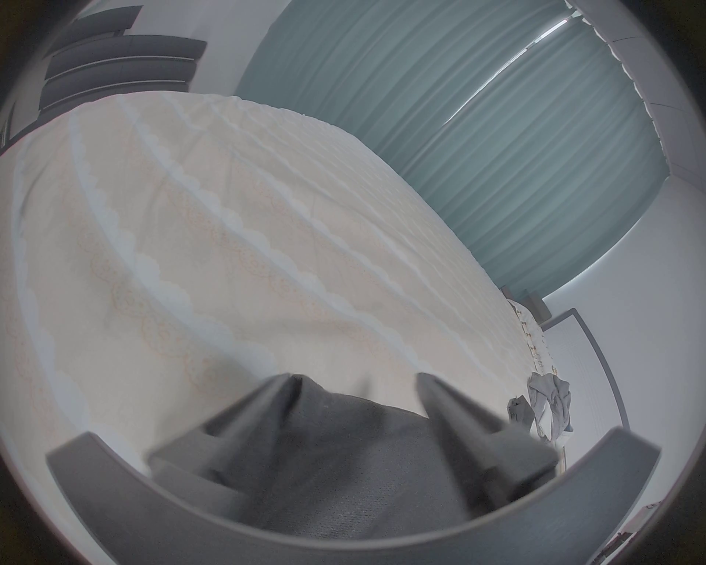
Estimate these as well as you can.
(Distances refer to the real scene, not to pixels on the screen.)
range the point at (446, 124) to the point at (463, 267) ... 104.6 cm
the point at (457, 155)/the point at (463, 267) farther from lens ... the point at (457, 155)
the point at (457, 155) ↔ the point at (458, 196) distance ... 28.3 cm
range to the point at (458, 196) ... 116.1 cm
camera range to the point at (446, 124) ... 93.0 cm
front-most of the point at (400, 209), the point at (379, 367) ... the point at (379, 367)
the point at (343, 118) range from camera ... 109.3 cm
